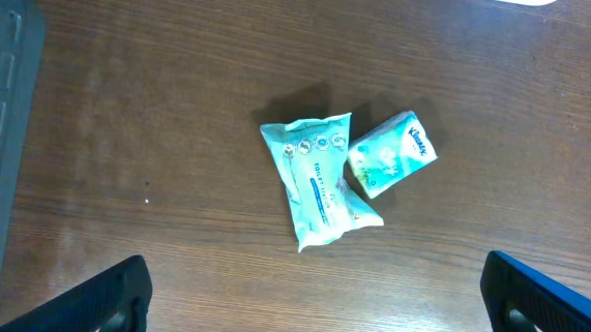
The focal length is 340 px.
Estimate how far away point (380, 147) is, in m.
0.302
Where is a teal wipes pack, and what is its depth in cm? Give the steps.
Location: (307, 143)
Edges: (304, 119), (340, 237)
Size in the image = √((340 − 304)² + (237 − 119)²) = 123 px
True size ≈ 11.0 cm
Distance = focal length × true size / size in the image = 340 × 11.0 / 123 = 30.4 cm
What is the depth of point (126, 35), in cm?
30.3
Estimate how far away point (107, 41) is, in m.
0.302
